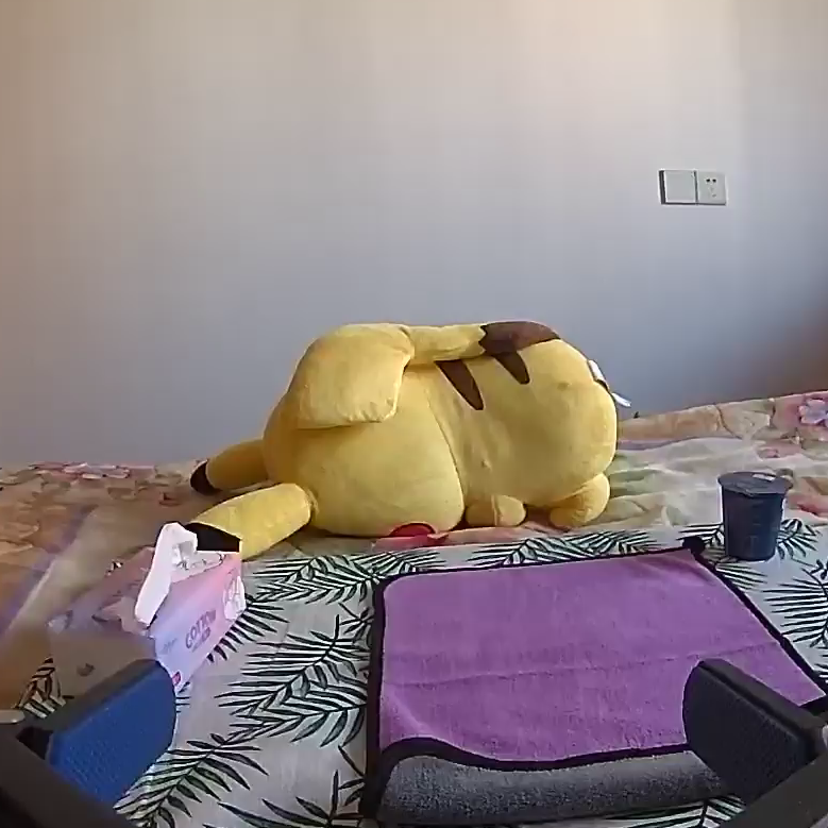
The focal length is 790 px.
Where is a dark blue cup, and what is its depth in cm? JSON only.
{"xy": [753, 516], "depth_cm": 64.5}
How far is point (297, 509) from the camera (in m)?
0.776
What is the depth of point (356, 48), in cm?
160.8
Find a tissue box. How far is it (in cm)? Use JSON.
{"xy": [168, 614], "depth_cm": 49.2}
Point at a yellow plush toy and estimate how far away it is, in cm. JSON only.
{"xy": [439, 428], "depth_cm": 82.1}
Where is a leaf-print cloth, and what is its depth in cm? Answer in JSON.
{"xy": [280, 652], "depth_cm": 55.0}
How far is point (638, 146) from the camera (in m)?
1.704
